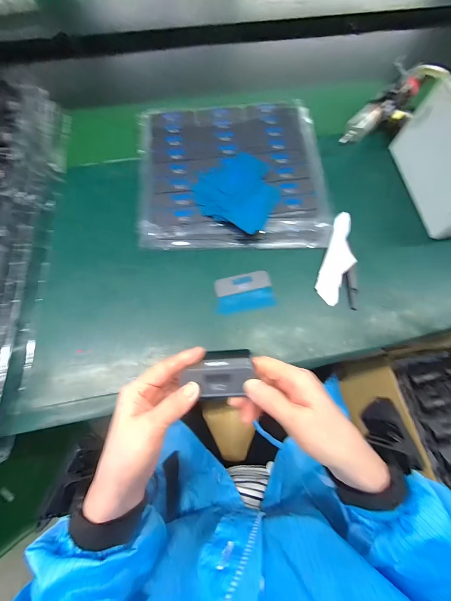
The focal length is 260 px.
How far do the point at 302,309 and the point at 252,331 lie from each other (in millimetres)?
69

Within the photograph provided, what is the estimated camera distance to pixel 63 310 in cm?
31.4

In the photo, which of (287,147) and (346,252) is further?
(287,147)

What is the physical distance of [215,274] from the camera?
0.34m

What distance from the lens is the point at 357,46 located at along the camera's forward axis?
57.0cm

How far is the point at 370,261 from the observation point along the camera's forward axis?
1.438 feet

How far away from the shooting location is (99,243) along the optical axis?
344 millimetres

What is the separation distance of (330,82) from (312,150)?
39.0 cm

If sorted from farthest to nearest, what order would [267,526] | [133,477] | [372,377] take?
[372,377] > [267,526] > [133,477]

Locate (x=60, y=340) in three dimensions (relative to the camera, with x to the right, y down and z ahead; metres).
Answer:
(-0.198, 0.048, 0.308)

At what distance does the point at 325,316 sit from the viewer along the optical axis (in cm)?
32.6

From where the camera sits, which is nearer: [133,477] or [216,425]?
[133,477]

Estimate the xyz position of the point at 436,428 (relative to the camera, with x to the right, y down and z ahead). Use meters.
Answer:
(0.473, 0.288, 0.576)

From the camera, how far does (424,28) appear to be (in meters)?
0.50

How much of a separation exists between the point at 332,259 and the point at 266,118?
255mm

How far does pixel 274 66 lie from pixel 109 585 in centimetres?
94.4

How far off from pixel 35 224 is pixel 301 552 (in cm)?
44.9

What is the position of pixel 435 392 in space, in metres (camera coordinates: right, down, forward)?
(0.495, 0.216, 0.605)

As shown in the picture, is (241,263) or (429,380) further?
(429,380)

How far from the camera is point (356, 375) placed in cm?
56.0

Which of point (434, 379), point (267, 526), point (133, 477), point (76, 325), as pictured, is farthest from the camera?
point (434, 379)

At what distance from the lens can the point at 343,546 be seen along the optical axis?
218mm

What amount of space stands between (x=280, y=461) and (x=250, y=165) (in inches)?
17.18
